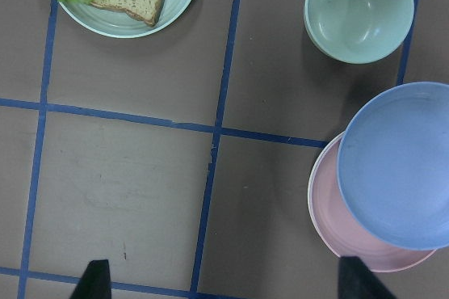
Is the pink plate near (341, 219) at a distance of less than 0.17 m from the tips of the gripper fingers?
No.
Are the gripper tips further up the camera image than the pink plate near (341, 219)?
No.
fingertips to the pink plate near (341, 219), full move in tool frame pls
Right 0.197 m, then down 0.104 m, then forward 0.357 m.
